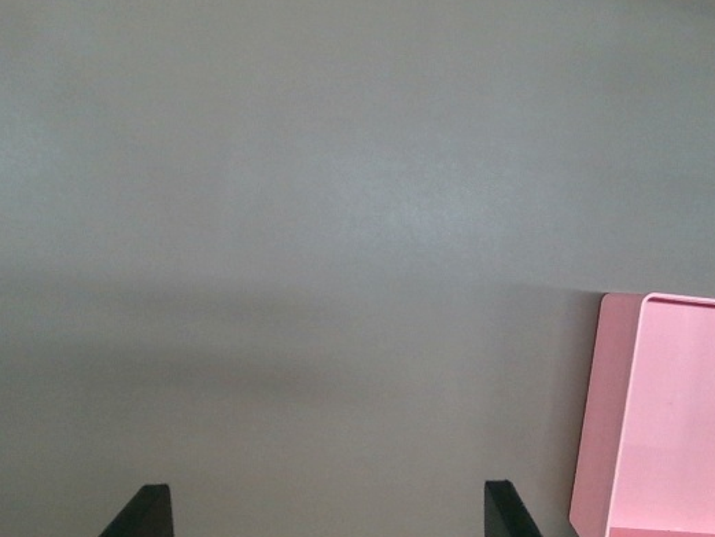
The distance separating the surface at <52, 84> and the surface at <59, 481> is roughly 45.9 centimetres.
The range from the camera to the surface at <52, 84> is 59.9 centimetres.
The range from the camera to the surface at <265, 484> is 63.5 centimetres.
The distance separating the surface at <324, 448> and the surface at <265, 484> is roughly 8.4 centimetres.
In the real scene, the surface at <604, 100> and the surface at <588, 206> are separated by 12.4 centimetres, point to point.
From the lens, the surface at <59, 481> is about 62.3 centimetres away.
